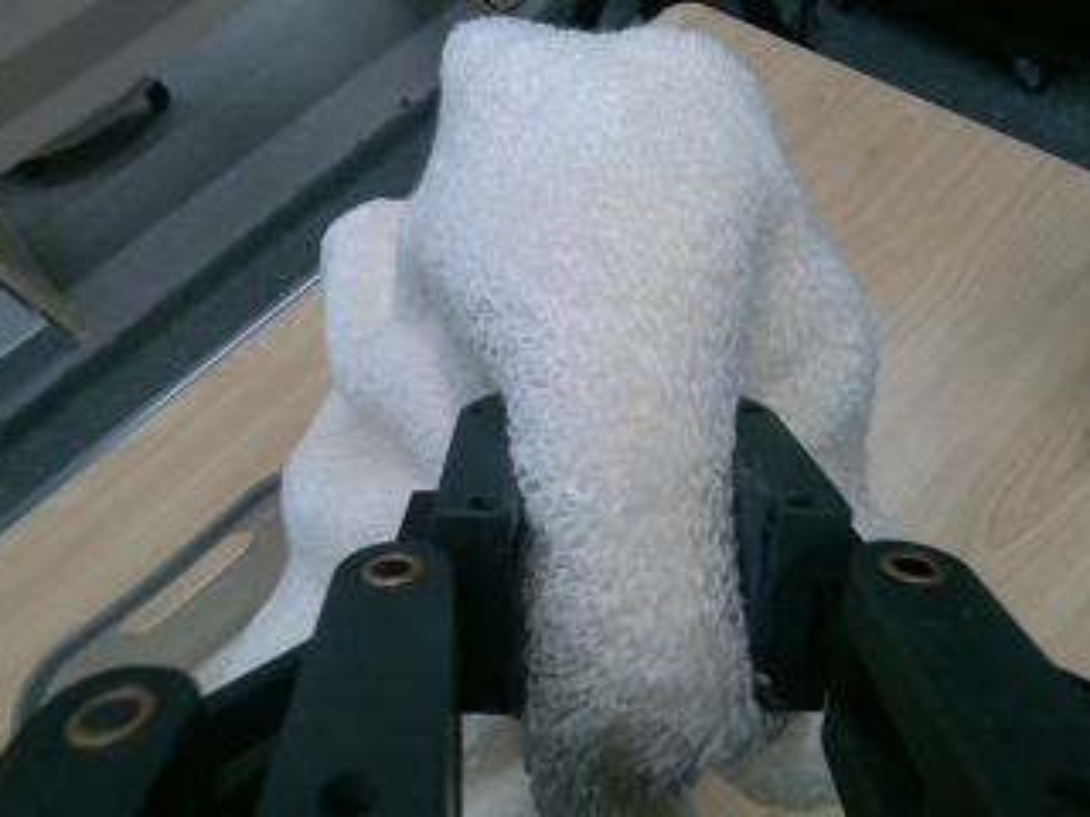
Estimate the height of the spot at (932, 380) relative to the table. 0.000 m
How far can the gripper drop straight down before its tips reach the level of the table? 0.317 m
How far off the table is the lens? 0.421 m
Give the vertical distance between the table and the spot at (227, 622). 0.020 m
